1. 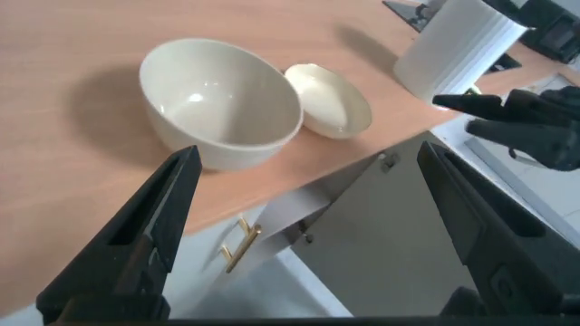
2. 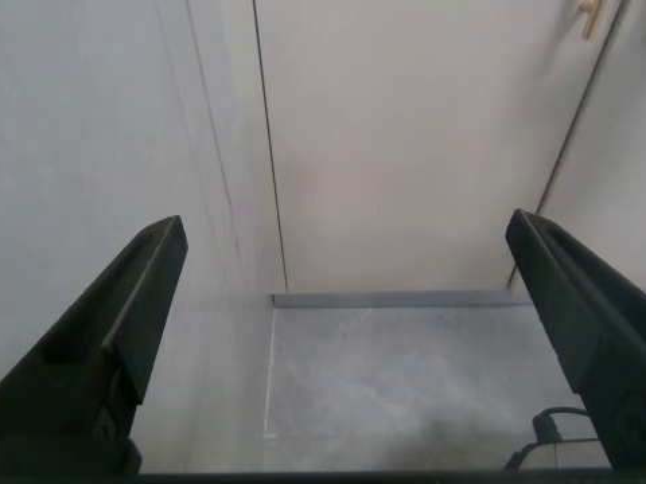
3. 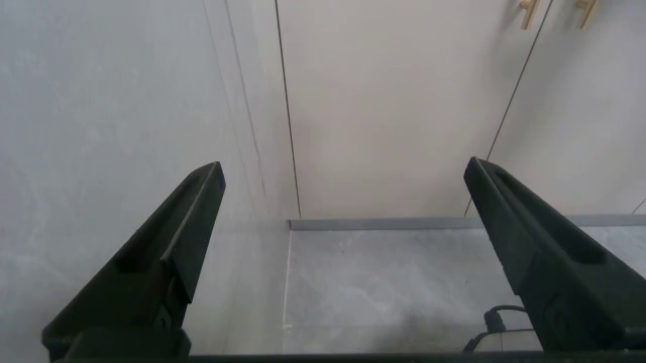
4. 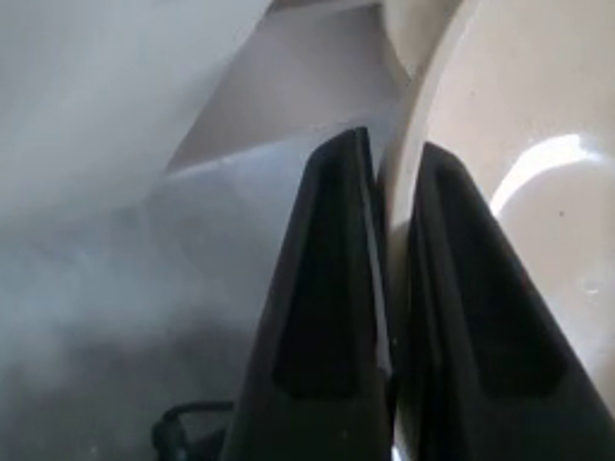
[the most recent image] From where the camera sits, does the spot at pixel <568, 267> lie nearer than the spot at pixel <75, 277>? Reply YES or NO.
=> YES
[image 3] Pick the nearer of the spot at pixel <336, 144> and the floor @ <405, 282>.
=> the spot at pixel <336, 144>
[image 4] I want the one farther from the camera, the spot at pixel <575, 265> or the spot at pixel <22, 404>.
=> the spot at pixel <22, 404>
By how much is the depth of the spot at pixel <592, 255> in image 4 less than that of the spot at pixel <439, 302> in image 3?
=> 58.1 centimeters
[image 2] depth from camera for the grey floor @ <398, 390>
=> 77.5 centimeters
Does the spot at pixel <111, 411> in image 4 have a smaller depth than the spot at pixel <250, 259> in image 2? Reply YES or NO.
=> NO
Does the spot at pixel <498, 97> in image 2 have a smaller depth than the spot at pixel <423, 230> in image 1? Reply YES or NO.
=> YES
